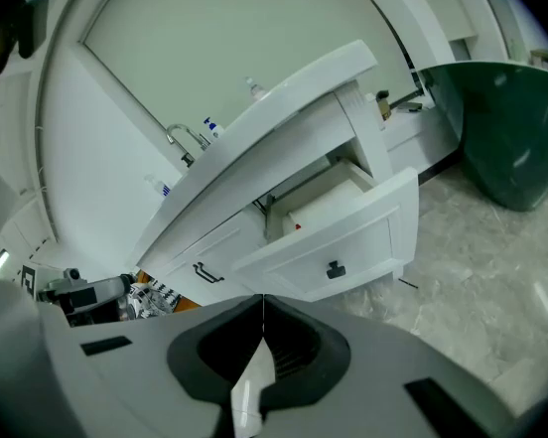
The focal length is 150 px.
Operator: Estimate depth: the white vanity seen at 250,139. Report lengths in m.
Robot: about 0.224 metres
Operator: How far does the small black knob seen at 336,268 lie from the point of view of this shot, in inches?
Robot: about 9.0 inches
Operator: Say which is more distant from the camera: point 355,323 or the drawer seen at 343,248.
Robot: the drawer seen at 343,248
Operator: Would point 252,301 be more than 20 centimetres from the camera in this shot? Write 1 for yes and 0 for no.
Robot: 0
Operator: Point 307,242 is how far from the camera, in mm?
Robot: about 196 millimetres
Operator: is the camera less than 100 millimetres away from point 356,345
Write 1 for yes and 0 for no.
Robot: 1
